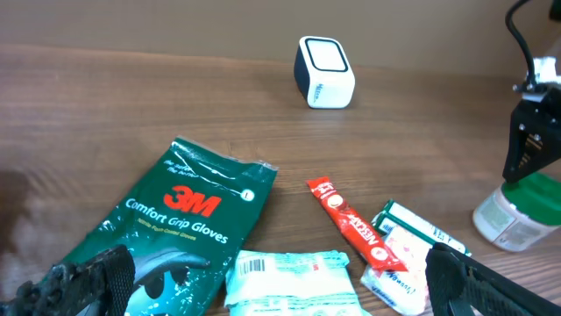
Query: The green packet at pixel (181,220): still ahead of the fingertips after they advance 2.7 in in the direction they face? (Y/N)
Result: Y
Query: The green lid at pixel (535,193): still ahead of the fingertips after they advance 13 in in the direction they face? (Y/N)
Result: N
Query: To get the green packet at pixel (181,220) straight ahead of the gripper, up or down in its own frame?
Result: Down
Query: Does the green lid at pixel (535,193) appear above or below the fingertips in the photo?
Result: Above
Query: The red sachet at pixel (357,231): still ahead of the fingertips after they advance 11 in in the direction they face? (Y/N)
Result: N
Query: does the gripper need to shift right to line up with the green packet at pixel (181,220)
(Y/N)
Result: N
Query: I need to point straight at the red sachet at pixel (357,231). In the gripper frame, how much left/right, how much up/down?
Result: Right by 3.2 in, down by 5.1 in
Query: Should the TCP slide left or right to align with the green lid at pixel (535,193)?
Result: Right
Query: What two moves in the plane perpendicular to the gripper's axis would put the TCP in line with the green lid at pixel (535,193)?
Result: Right by 10.7 in, down by 3.7 in
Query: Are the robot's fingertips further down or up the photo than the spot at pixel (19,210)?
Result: Down
